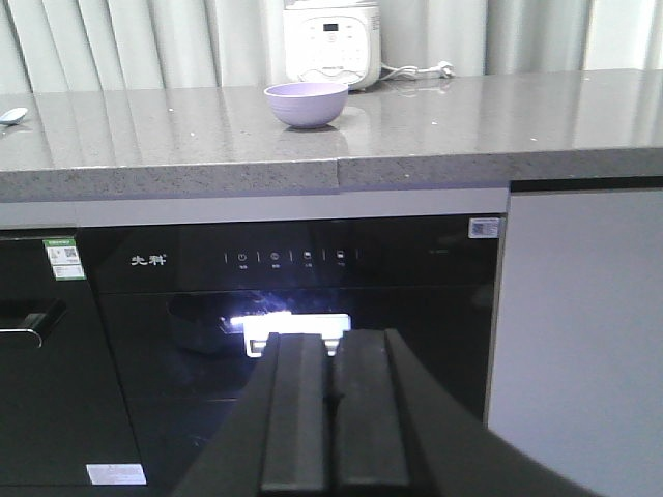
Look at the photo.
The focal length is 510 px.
Question: Now determine: pixel (484, 218) or pixel (386, 49), which is farther from the camera? Answer in a sentence.
Answer: That would be pixel (386, 49).

Question: Which is nearer to us in this shot, pixel (251, 78) or pixel (511, 324)? Answer in a sentence.
Answer: I'd say pixel (511, 324).

Question: Let me check the distance from pixel (484, 218) to pixel (289, 154). Tell me briefly.
Answer: About 0.281 m apart.

Question: How far is pixel (137, 36) away from pixel (251, 78)? Tell me briefly.
Answer: Around 0.281 m.

Question: closer to camera: pixel (137, 36) or pixel (289, 154)? Tell me briefly.
Answer: Pixel (289, 154), it seems.

